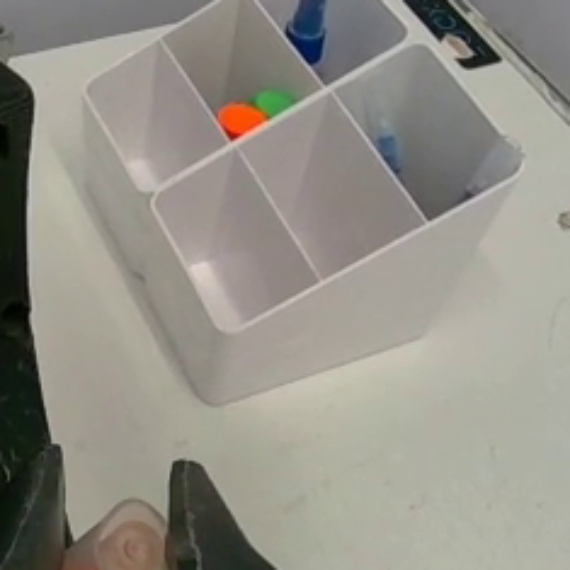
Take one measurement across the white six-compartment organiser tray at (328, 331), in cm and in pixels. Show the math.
Actual size ≈ 21.8 cm
Edges: (194, 13), (402, 343)
Size in pixels = √((402 - 194)² + (343 - 13)²) = 390 px
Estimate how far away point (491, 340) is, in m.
0.504
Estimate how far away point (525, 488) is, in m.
0.460
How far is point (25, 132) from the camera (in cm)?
14.0
